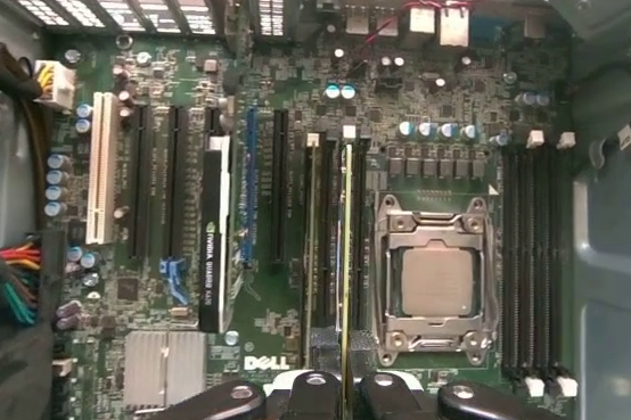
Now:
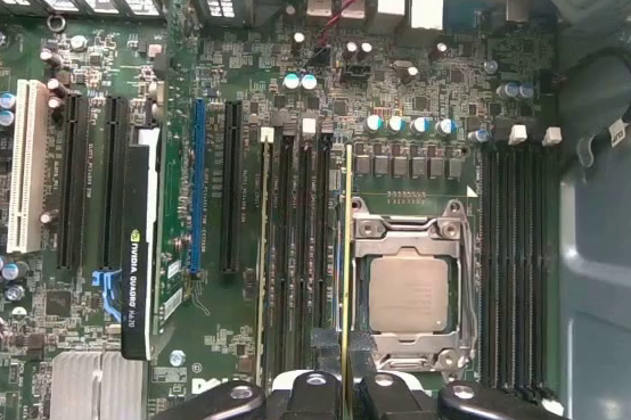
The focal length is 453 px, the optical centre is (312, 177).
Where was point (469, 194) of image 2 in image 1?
[491, 192]
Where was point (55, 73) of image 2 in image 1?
[123, 86]
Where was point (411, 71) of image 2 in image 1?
[439, 82]
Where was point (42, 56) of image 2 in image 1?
[114, 71]
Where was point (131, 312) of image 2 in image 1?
[208, 292]
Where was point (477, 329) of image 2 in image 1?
[499, 314]
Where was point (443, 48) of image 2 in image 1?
[467, 61]
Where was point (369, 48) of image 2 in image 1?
[401, 62]
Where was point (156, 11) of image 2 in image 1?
[212, 31]
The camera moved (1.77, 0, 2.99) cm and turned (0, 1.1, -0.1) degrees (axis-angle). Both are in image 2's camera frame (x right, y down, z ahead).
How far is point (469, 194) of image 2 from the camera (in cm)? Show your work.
In image 1: (491, 192)
Lens distortion: small
Corrected for the turn = (491, 192) rotated by (0, -1.1, 0.1) degrees = (481, 192)
Parallax in x = 481 − 469 = 12 px
Pixels from centre = 481 − 312 = 169 px
Depth = (focal length × move right − pixels from centre × move ahead) / parallax = (453 × 1.77 − 169 × 2.99) / 12 = (801.81 − 505.31) / 12 = 296.5 / 12 = 24.7 cm
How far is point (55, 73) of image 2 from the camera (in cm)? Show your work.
In image 1: (123, 86)
Lens distortion: small
Corrected for the turn = (123, 86) rotated by (0, -1.1, 0.1) degrees = (113, 85)
Parallax in x = 113 − 55 = 58 px
Pixels from centre = 113 − 312 = -199 px
Depth = (focal length × move right − pixels from centre × move ahead) / parallax = (453 × 1.77 − (-199) × 2.99) / 58 = (801.81 − (-595.01)) / 58 = 1396.82 / 58 = 24.1 cm
